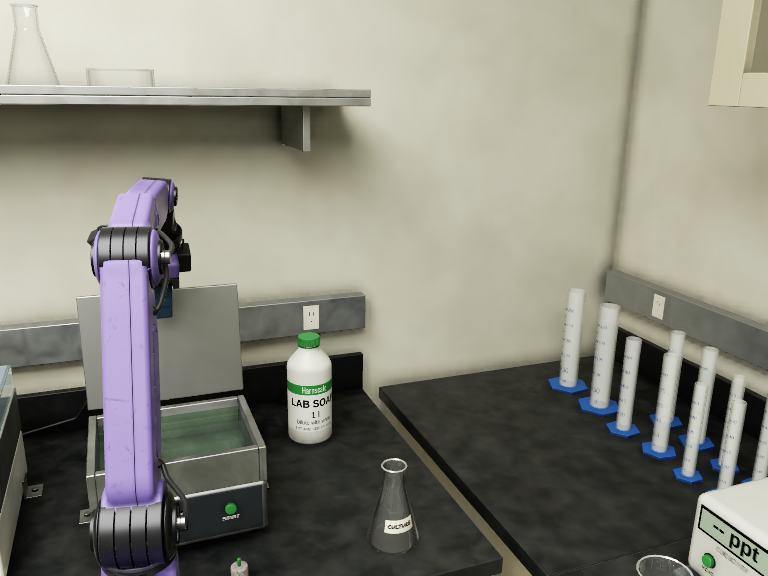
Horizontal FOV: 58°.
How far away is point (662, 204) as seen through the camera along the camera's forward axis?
167.7 cm

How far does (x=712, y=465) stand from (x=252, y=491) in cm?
88.0

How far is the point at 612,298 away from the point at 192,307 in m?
1.131

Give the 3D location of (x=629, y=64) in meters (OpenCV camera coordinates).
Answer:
(0.609, -0.555, 1.715)

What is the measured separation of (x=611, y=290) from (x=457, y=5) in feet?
2.714

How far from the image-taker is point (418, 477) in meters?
1.293

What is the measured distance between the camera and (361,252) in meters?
1.591

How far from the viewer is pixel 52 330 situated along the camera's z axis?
1.361 m

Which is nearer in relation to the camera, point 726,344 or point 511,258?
point 726,344

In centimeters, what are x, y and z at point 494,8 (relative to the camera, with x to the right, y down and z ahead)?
(24.8, -62.6, 154.8)

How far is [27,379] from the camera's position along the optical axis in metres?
1.401

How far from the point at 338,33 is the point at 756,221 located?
952mm

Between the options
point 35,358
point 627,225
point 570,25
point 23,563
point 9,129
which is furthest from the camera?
point 627,225

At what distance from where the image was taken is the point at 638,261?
1.772 m

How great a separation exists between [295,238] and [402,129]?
0.342 metres

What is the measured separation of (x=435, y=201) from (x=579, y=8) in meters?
0.566

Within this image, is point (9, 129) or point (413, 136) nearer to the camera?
point (9, 129)

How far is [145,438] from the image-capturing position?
72.0 cm

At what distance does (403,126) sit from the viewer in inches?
60.85

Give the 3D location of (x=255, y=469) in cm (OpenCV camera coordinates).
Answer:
(-20.1, 28.4, 108.1)

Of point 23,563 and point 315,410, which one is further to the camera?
point 315,410

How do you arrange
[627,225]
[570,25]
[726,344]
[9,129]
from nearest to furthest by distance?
[9,129], [726,344], [570,25], [627,225]

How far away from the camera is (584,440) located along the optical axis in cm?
144.0
